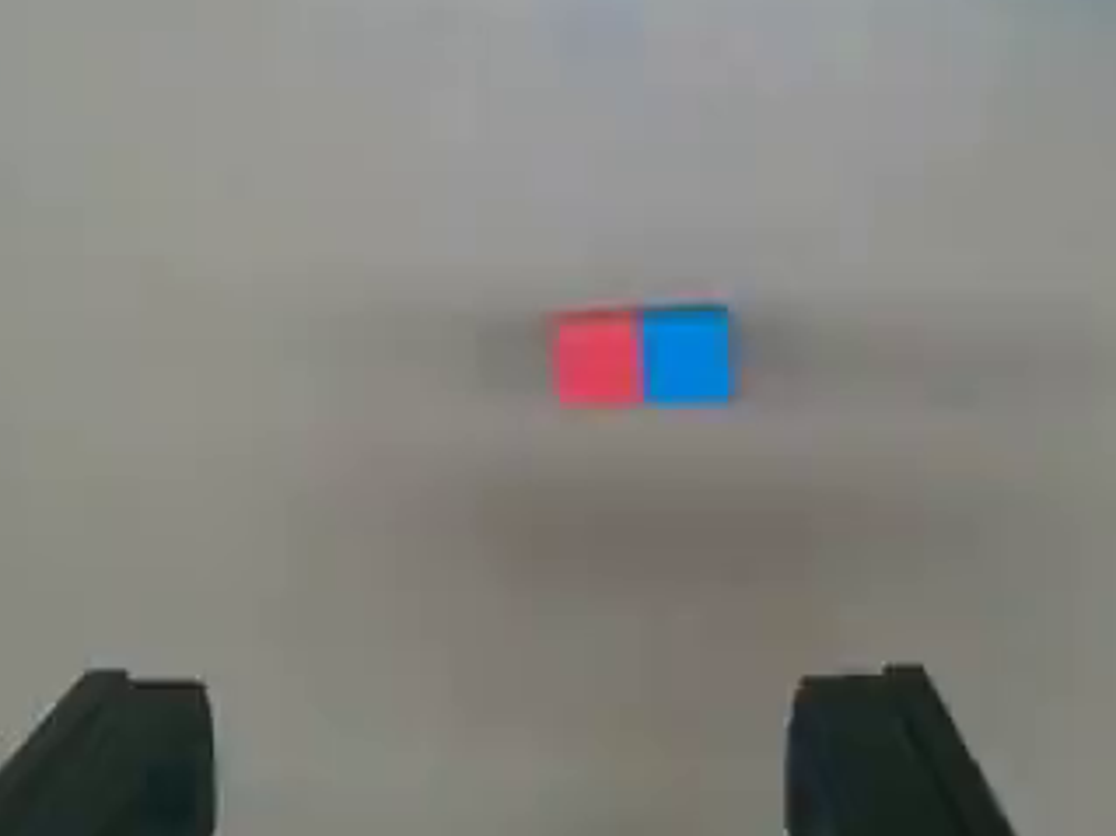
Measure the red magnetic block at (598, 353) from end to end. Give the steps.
True span ≈ 3.7 cm
Opposite edges: (598, 313), (598, 404)
Apparent span = 404 - 313 = 91 px
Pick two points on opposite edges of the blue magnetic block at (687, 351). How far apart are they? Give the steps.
True span ≈ 3.8 cm
Opposite edges: (685, 309), (690, 403)
Apparent span = sqrt((690 - 685)^2 + (403 - 309)^2) = 94 px
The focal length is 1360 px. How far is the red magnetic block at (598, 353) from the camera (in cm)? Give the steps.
Depth = focal length * true span / apparent span = 1360 * 3.7 / 91 = 55.3 cm
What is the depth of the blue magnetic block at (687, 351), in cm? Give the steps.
Depth = focal length * true span / apparent span = 1360 * 3.8 / 94 = 55.0 cm
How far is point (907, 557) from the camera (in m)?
0.59
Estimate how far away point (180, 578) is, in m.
0.61
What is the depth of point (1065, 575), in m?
0.59
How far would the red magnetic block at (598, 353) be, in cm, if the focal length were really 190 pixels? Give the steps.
Depth = focal length * true span / apparent span = 190 * 3.7 / 91 = 7.7 cm
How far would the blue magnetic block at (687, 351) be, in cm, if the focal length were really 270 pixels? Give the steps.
Depth = focal length * true span / apparent span = 270 * 3.8 / 94 = 10.9 cm
